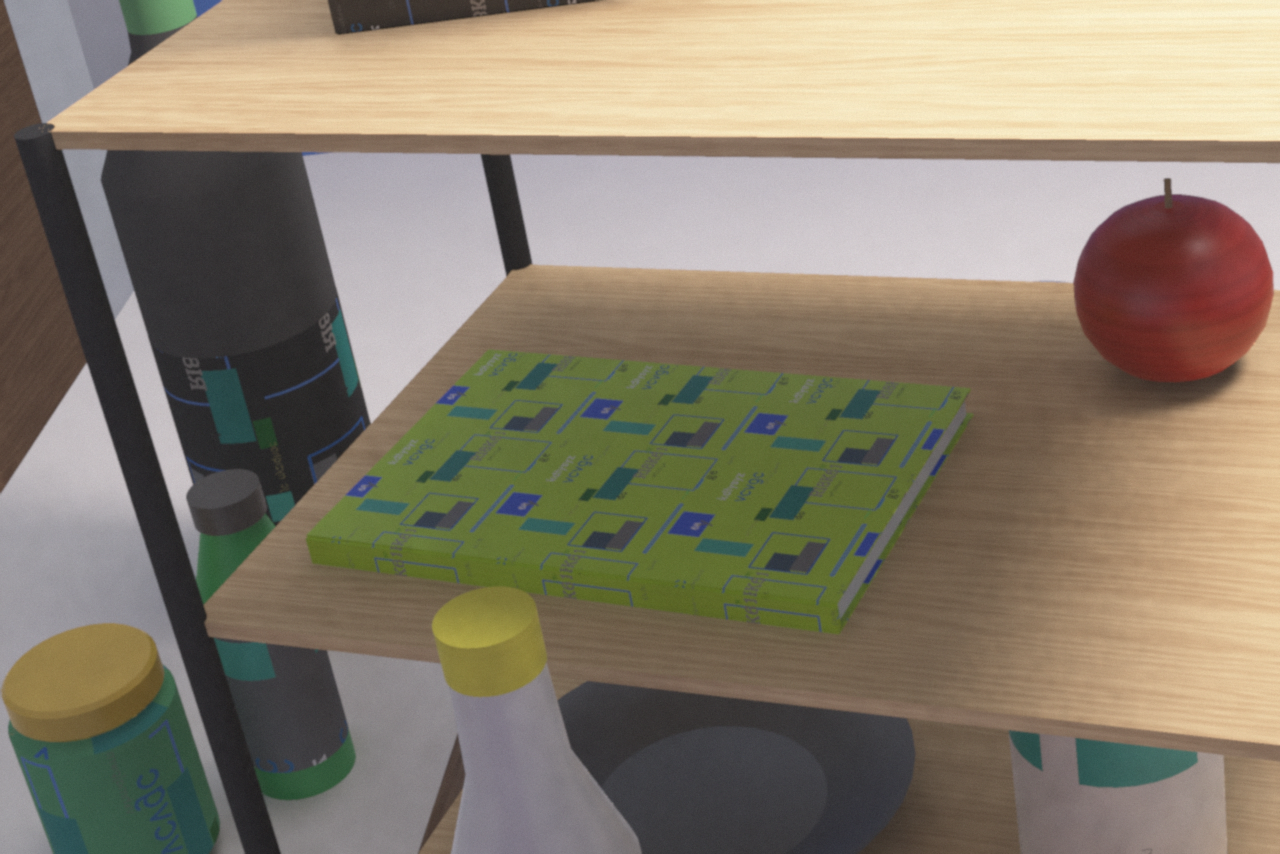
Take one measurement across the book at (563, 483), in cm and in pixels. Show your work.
Actual size ~ 19.5 cm
Opposite edges: (371, 468), (913, 512)
Size in pixels = sqrt((913 - 371)**2 + (512 - 468)**2) = 544 px
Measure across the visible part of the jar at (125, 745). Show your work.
Actual size ~ 6.6 cm
Opposite edges: (25, 778), (189, 725)
Size in pixels = sqrt((189 - 25)**2 + (778 - 725)**2) = 172 px
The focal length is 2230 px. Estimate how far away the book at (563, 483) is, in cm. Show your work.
Depth = focal length * actual size / size in pixels = 2230 * 19.5 / 544 = 79.9 cm
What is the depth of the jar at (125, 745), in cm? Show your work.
Depth = focal length * actual size / size in pixels = 2230 * 6.6 / 172 = 85.6 cm
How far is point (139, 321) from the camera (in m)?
1.405
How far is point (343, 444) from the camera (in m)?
1.025
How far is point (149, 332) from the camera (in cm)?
99.9
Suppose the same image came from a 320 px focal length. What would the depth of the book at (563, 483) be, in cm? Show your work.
Depth = focal length * actual size / size in pixels = 320 * 19.5 / 544 = 11.5 cm
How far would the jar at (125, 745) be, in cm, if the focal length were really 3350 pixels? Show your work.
Depth = focal length * actual size / size in pixels = 3350 * 6.6 / 172 = 128.5 cm
